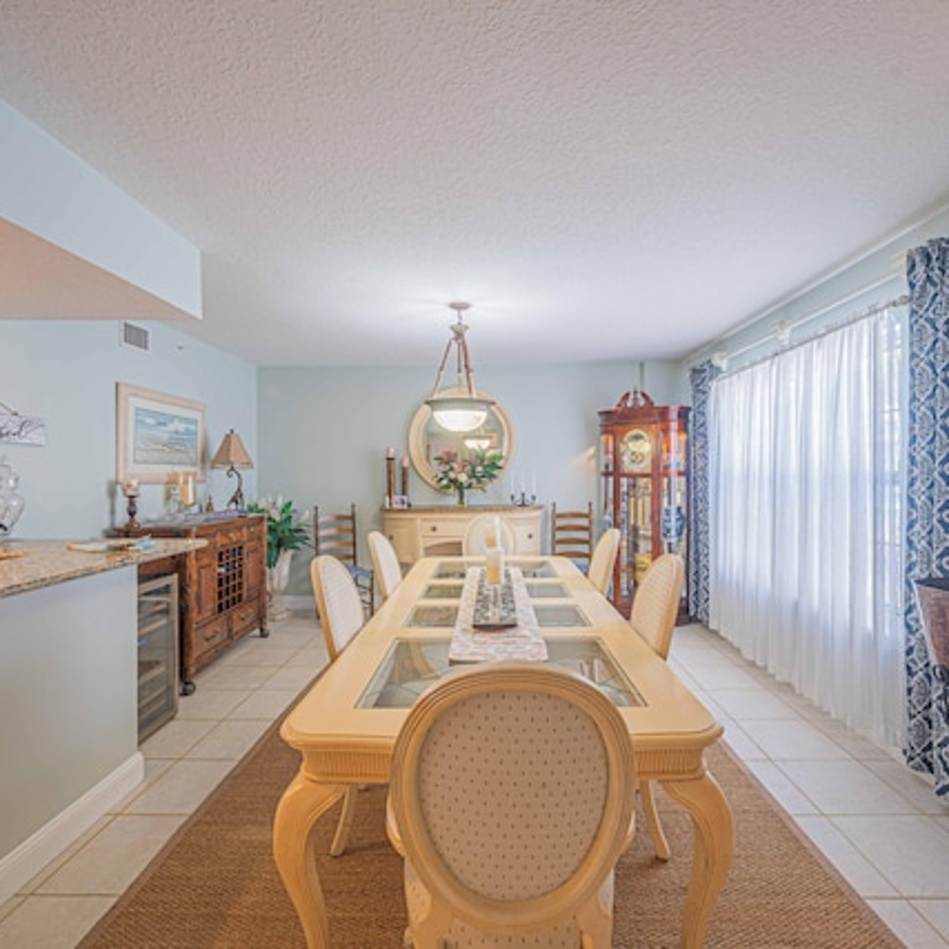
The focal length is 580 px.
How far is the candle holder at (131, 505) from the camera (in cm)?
352.1
